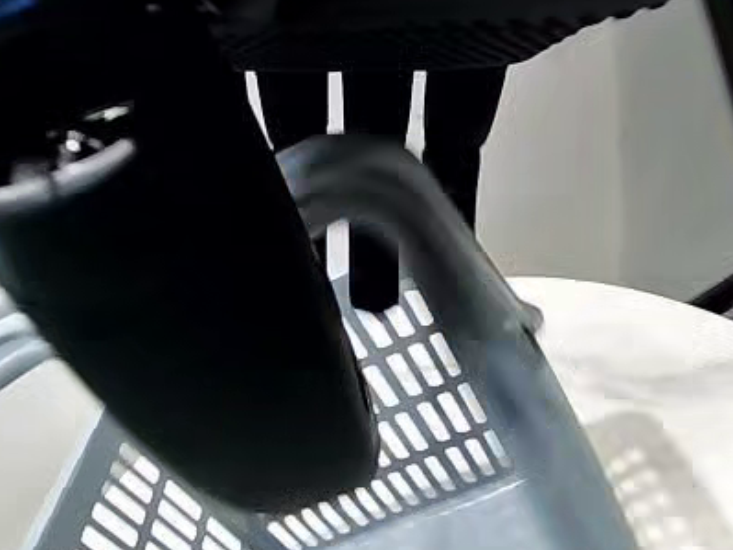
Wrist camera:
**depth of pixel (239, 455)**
Roughly 7.2 cm.

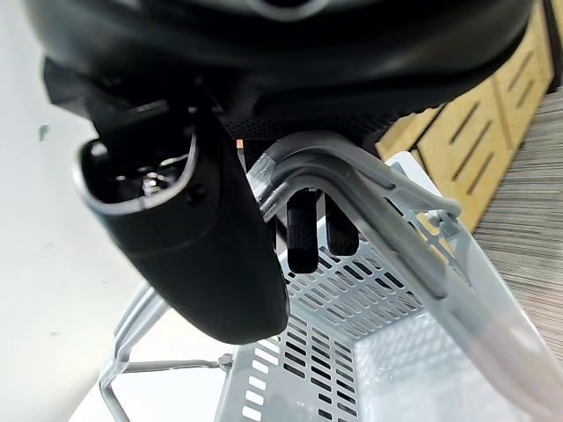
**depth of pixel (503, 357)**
Roughly 8.1 cm.

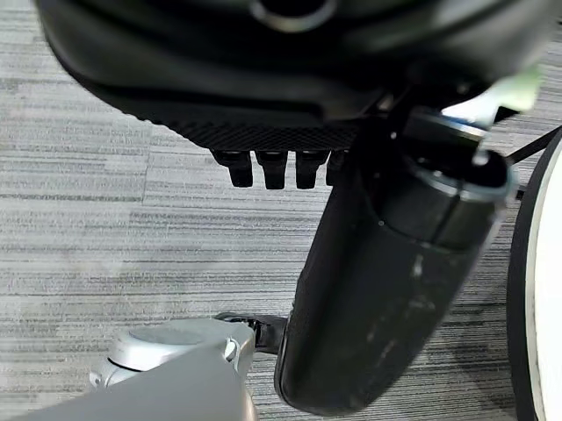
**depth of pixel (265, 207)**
Roughly 60.4 cm.

